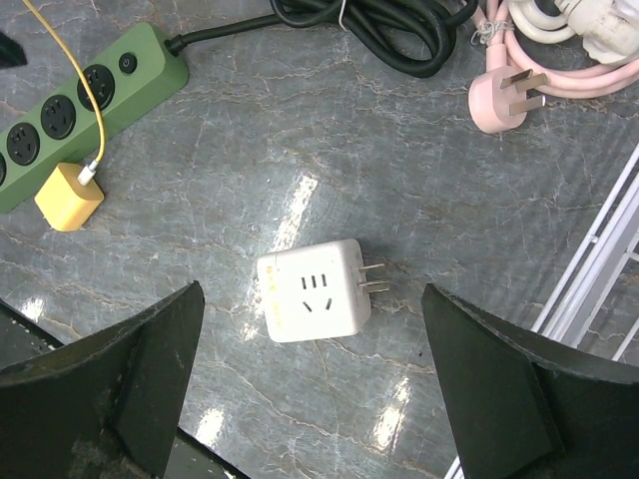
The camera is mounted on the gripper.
### Placing cropped thumbnails of the plug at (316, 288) and the yellow cube at (65, 202) side by side in their original left-to-right order, which would be at the right end, the plug or the yellow cube at (65, 202)?
A. the yellow cube B. the plug
B.

### Which way does the green power strip travel if it's shoved outward, away from the photo's middle, right or left?
A. left B. right
A.

### In pixel coordinates, is x of the yellow cube at (65, 202) minus x of the plug positive or negative?
A. positive B. negative
B.

### A graduated filter darkens the photo progressively toward its top edge. Which of the green power strip or the plug gets darkened more?
A. the green power strip B. the plug
A.

